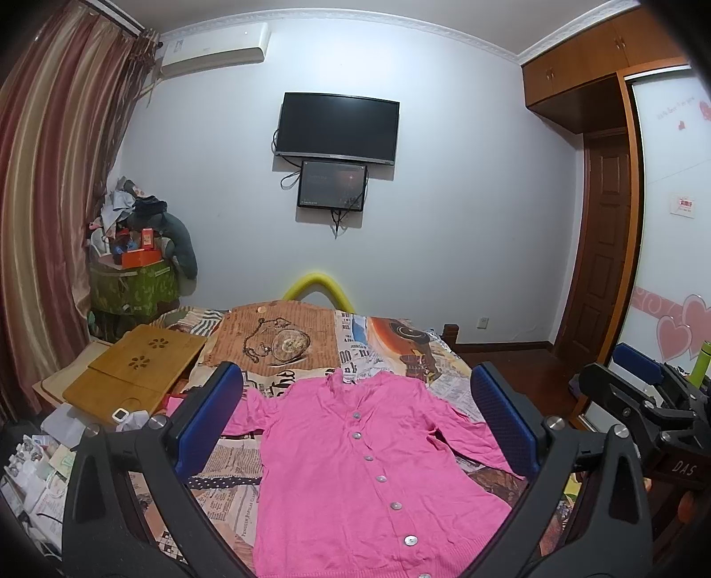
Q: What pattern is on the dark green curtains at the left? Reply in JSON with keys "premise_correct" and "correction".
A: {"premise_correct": false, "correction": "The curtains at the left are not dark green; they have reddish and beige vertical stripes."}
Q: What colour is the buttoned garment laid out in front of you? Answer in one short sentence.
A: The garment is pink.
Q: When you look at this photo, can you tell me which of the two, the surface at (234, 155) or the bed at (284, 337), is positioned farther away from the camera that took it? Tell me briefly.
A: The surface at (234, 155), by depth.
Q: Is the surface at (474, 445) further back in the scene than the surface at (251, 188)? Answer yes or no.
A: no
Q: Depth of the surface at (434, 92) from the viewer, in feet? No need to be exact. Tell me briefly.
A: Its depth is about 5 feet.
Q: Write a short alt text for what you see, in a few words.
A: Cardigan laid out on a bed between grippers
